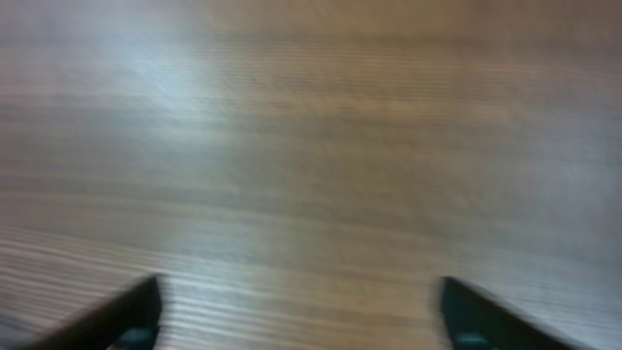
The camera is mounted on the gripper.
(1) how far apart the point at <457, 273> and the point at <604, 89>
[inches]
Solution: Approximately 6.2 in
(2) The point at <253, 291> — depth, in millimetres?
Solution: Approximately 271 mm
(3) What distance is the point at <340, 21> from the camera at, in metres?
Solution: Approximately 0.226 m
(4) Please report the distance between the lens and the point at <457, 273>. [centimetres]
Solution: Approximately 23.9 cm
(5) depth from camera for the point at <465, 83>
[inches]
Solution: Approximately 8.6 in
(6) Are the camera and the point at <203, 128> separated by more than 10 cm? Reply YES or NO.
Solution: YES
